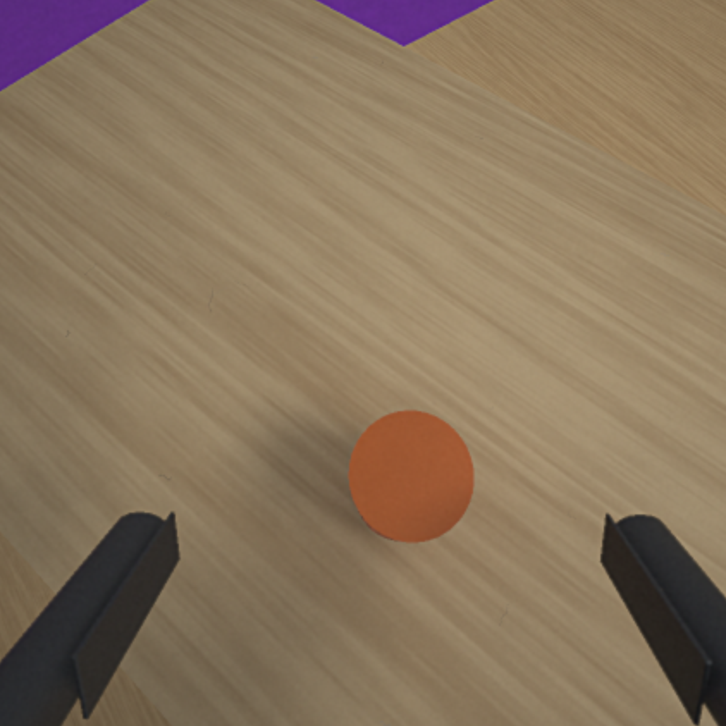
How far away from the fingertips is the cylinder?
3.2 cm
